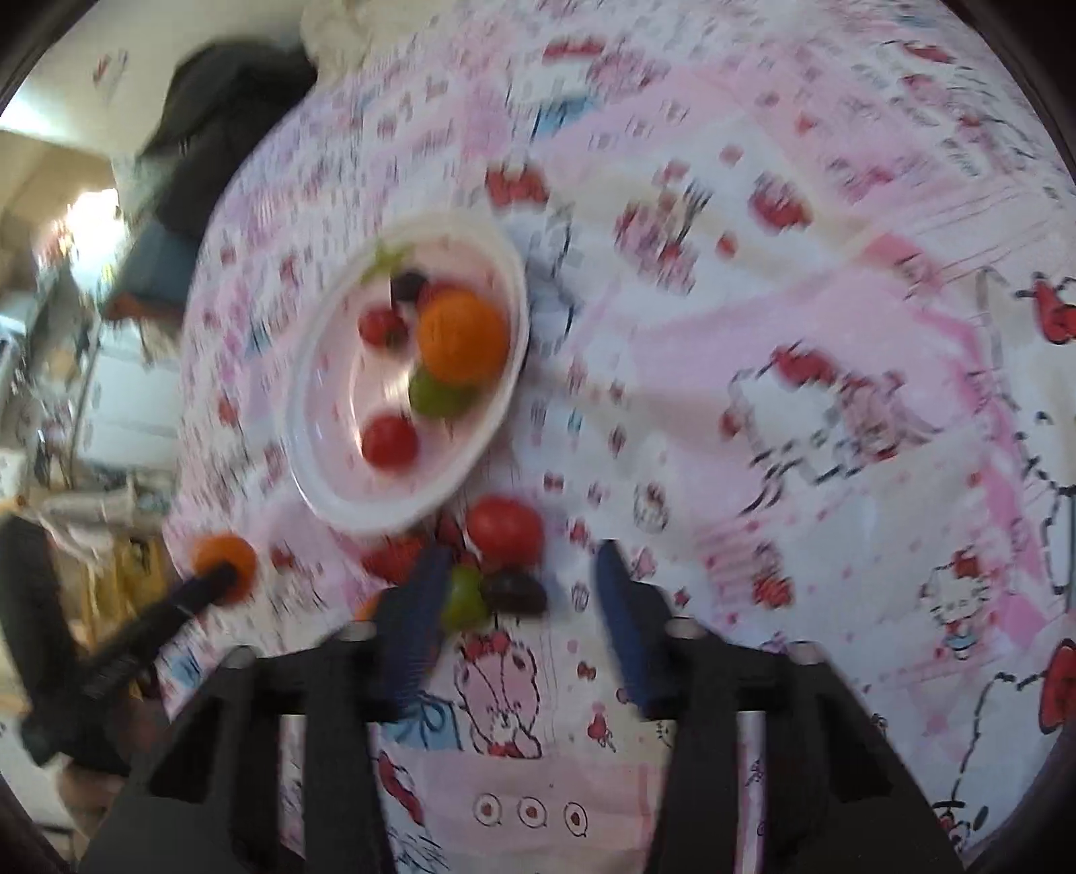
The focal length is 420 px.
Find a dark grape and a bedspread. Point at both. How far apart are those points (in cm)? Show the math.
Dark grape: pixel (514, 593), depth ~ 15.8 cm
Bedspread: pixel (774, 283), depth ~ 13.4 cm
Offset in the image plane ~ 16.2 cm
Depth offset = 15.8 - 13.4 = 2.4 cm
Distance = sqrt(offset in the image plane**2 + depth offset**2) = sqrt(16.2**2 + 2.4**2) = 16.4 cm
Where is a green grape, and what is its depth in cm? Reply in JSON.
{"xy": [465, 596], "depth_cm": 17.0}
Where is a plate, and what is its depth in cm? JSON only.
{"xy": [315, 485], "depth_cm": 24.3}
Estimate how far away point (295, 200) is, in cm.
37.2
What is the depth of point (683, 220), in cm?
15.6
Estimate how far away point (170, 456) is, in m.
1.863
